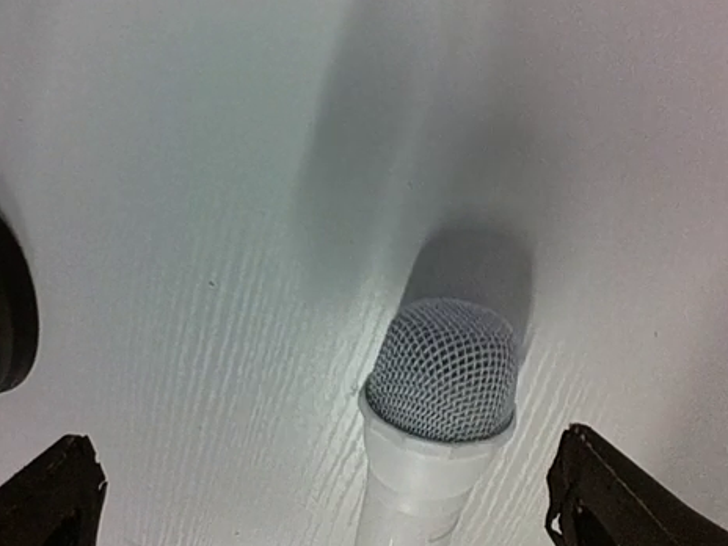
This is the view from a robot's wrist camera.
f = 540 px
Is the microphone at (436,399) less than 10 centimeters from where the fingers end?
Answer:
yes
